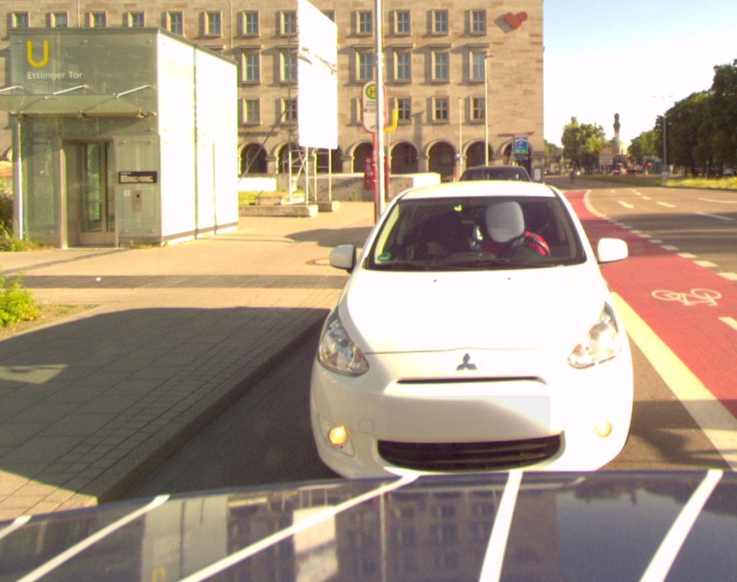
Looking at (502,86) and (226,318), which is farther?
(502,86)

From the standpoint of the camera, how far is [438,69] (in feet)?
194

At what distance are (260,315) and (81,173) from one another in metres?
8.02

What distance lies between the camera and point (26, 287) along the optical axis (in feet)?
31.7

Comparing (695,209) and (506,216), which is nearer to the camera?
(506,216)

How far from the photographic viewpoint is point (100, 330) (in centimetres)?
711

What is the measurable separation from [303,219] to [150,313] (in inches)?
486

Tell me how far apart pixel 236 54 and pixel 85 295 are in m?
53.9

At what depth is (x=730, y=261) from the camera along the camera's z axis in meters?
8.96

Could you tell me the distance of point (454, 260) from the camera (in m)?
4.81

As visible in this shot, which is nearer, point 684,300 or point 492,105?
point 684,300

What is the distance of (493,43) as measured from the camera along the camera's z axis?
168 ft

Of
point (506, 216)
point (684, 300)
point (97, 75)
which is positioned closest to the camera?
point (506, 216)

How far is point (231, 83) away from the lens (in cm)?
1503

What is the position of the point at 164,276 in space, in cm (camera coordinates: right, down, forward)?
(-293, -33, 1018)

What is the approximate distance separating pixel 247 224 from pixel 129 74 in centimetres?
659

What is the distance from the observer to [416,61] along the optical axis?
53369 mm

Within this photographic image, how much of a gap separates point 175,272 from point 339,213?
12.3 m

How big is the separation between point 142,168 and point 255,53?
49.1m

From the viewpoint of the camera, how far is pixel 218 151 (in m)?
14.7

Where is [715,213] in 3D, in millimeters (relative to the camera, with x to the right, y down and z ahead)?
(11254, -2281, 17088)

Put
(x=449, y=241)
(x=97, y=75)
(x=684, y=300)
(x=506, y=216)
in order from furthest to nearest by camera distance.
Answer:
(x=97, y=75), (x=684, y=300), (x=449, y=241), (x=506, y=216)

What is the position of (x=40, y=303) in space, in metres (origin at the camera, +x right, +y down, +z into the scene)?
(-3.78, 0.03, 8.53)
